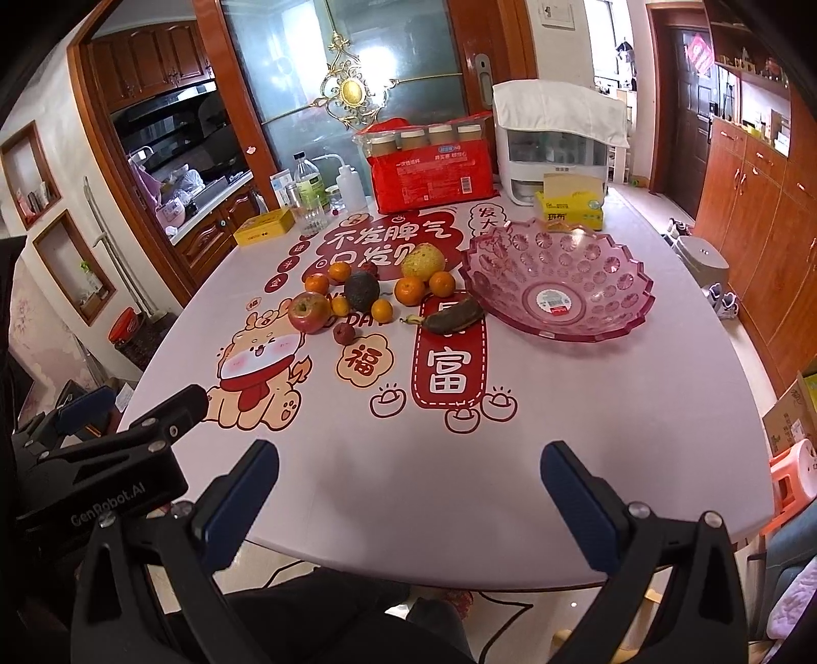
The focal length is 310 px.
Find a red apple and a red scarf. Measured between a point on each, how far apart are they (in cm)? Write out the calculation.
Red apple: at (310, 310), depth ~ 45.0 cm
Red scarf: at (254, 388), depth ~ 43.1 cm
Difference across the image ~ 14.7 cm
Depth difference = 45.0 - 43.1 = 1.9 cm
Distance = sqrt(difference across the image**2 + depth difference**2) = sqrt(14.7**2 + 1.9**2) = 14.8 cm
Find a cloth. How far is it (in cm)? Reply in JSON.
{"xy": [531, 104], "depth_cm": 44.1}
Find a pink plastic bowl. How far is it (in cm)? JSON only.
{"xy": [577, 284], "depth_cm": 43.4}
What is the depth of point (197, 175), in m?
1.395
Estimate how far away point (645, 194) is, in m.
2.104
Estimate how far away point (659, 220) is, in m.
1.783
